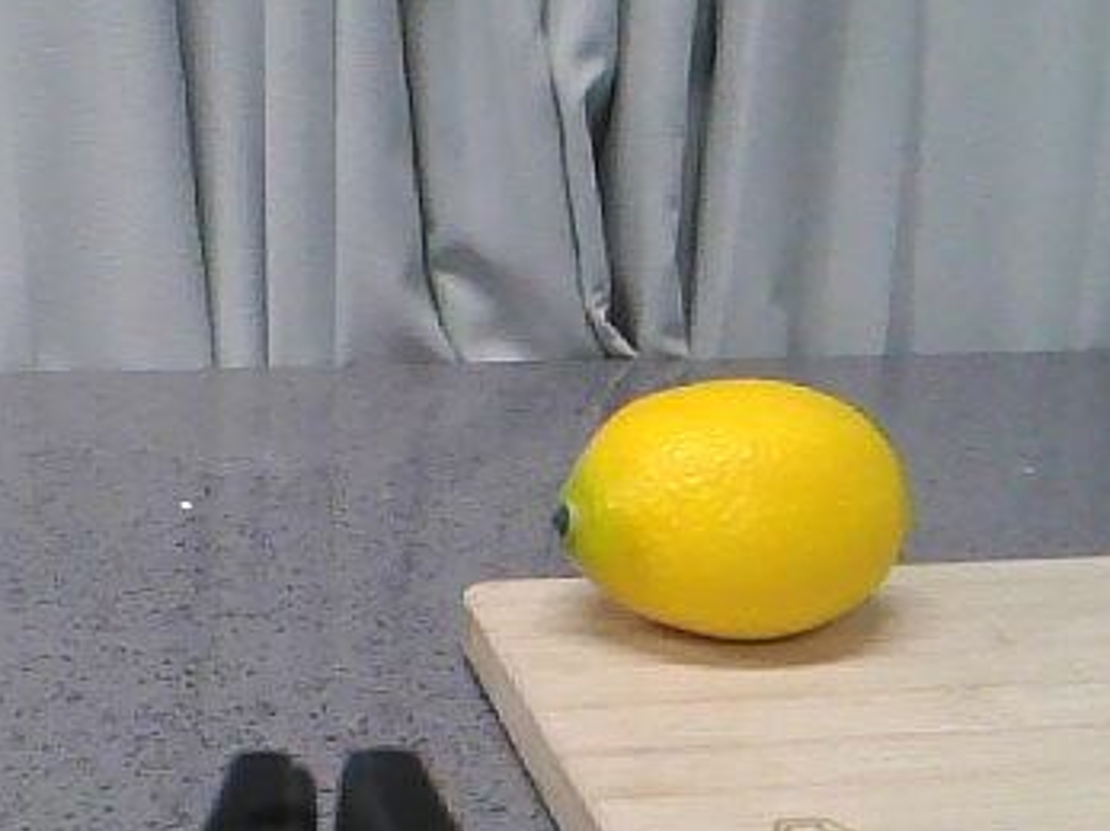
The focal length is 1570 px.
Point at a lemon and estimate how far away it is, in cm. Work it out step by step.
Location: (734, 509)
Edge pixels: (561, 508), (906, 508)
Span in the image = 906 - 561 = 345 px
Actual span ≈ 8.3 cm
Distance from the camera = focal length · actual span / span in the image = 1570 · 8.3 / 345 = 37.8 cm
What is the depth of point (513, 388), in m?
0.72
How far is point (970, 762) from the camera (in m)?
0.34
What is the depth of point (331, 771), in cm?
37.2
